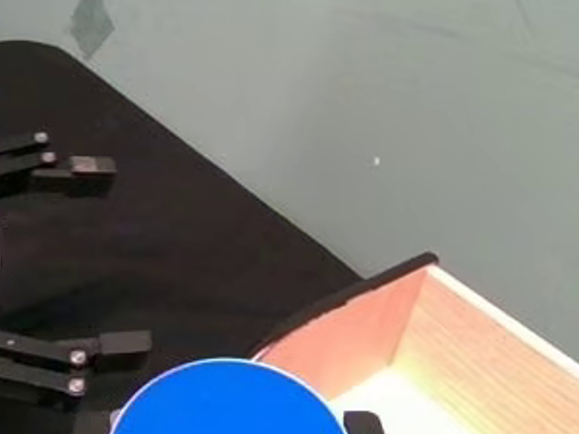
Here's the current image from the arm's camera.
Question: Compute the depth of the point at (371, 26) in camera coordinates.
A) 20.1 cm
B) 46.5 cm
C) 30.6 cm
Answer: B)

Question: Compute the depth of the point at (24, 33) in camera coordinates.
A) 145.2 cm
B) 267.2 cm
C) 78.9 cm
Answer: C)

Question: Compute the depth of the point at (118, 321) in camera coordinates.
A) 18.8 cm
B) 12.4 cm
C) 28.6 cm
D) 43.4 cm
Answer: D)

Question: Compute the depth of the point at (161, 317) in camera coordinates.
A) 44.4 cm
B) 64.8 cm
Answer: A)

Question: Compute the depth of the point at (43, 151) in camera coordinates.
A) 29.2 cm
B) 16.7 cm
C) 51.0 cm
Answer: A)

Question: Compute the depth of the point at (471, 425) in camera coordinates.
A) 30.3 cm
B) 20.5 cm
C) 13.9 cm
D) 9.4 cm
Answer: A)

